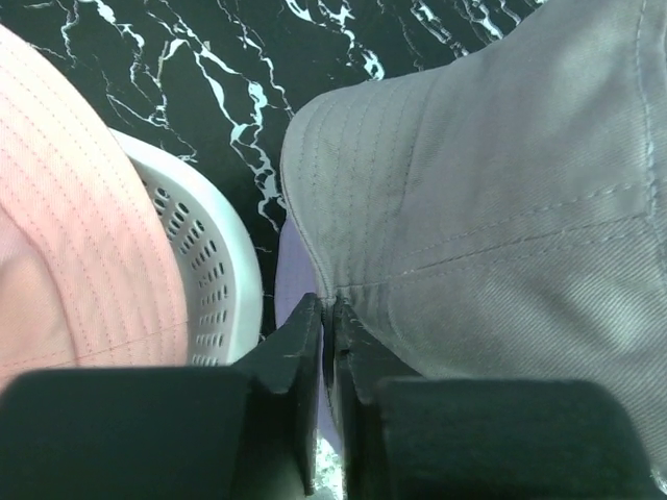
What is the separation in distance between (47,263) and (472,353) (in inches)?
6.08

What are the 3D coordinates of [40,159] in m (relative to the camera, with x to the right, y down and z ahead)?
(-0.115, -0.037, 0.157)

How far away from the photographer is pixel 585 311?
9.3 cm

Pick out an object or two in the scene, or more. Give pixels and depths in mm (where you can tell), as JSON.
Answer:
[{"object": "lavender brim", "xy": [295, 281]}, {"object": "basket", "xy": [214, 281], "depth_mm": 200}]

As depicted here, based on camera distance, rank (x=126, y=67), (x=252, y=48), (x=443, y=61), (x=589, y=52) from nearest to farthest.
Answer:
(x=589, y=52) < (x=126, y=67) < (x=252, y=48) < (x=443, y=61)

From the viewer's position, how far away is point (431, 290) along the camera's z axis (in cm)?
12.6

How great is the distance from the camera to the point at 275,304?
0.270 m

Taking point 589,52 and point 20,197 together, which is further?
point 20,197

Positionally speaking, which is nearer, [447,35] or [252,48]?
[252,48]

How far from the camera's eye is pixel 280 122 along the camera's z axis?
300 mm

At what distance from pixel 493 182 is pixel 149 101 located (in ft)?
0.793

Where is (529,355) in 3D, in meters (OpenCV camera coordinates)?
(0.049, 0.026, 0.102)

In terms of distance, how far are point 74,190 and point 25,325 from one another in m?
0.054

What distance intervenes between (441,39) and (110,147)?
32.1 centimetres

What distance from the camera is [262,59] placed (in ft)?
1.001

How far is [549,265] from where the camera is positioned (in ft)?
0.330

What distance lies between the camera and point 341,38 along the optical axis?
1.096 ft

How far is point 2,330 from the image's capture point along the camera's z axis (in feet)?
0.468
